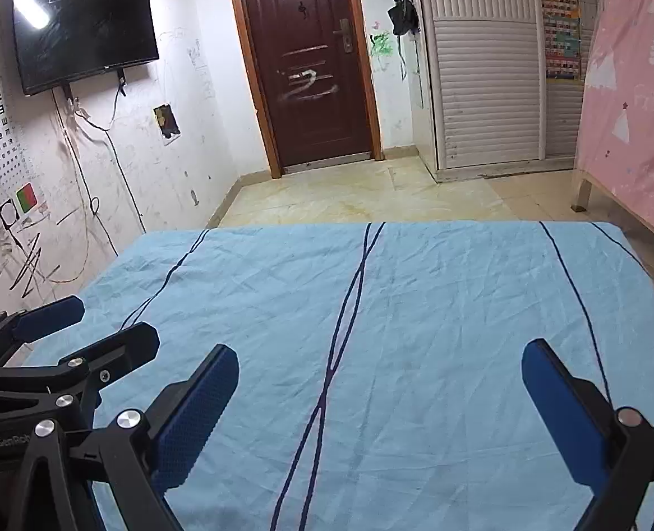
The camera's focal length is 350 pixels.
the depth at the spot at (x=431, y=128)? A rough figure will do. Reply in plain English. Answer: Measured from the camera, the spot at (x=431, y=128) is 192 cm away.
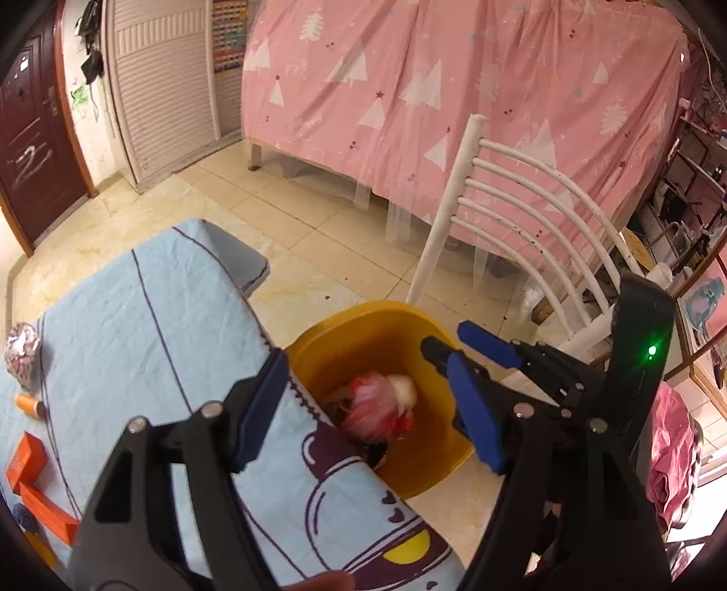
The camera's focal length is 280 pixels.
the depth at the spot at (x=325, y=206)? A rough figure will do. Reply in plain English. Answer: Measured from the camera, the spot at (x=325, y=206) is 149 cm away.
